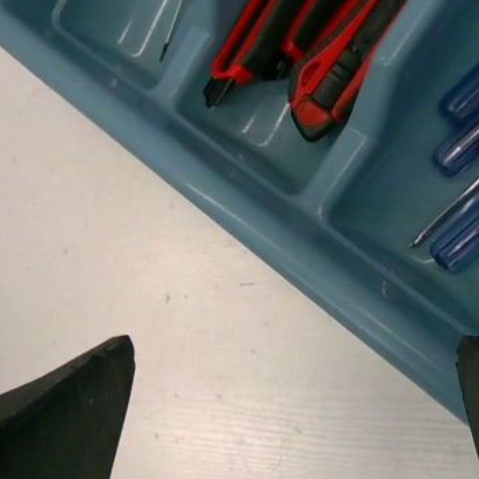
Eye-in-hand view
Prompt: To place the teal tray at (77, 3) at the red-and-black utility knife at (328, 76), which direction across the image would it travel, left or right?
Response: Right.

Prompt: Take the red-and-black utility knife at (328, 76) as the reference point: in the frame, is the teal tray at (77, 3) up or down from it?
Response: Up.

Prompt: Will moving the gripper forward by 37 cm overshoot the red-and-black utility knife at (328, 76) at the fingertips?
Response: Yes.

